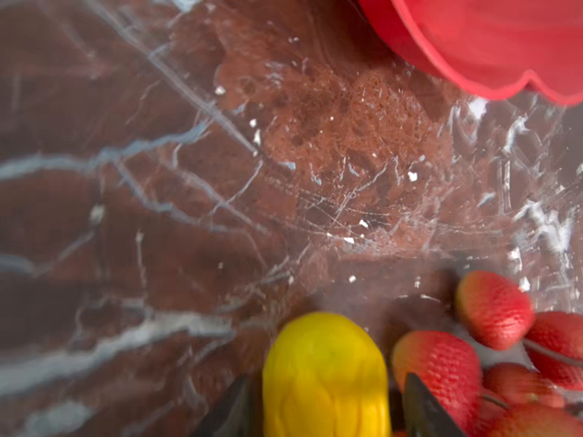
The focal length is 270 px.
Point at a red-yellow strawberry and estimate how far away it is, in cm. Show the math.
Position in the image: (496, 311)
Opposite edges: (469, 332), (515, 284)
Size in pixels = √((515 − 469)² + (332 − 284)²) = 66 px
Real size ≈ 3.3 cm
Distance = focal length × real size / size in pixels = 270 × 3.3 / 66 = 13.5 cm
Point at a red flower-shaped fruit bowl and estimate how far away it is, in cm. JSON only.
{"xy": [501, 46], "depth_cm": 16.0}
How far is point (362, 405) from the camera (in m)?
0.077
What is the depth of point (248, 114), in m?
0.108
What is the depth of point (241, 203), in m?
0.105
